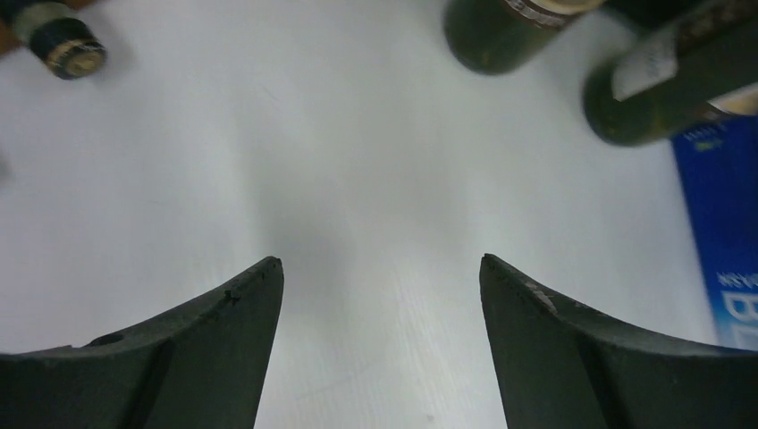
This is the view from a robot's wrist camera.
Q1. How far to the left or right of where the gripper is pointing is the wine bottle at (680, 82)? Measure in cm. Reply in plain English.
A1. For the wine bottle at (680, 82): 18.2 cm to the right.

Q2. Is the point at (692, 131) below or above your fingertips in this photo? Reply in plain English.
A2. In the photo, the point at (692, 131) is above the fingertips.

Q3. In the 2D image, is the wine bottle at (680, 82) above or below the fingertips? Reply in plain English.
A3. In the 2D image, the wine bottle at (680, 82) is above the fingertips.

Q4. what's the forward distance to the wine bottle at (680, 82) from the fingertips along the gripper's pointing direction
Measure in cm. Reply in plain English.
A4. 12.8 cm ahead.

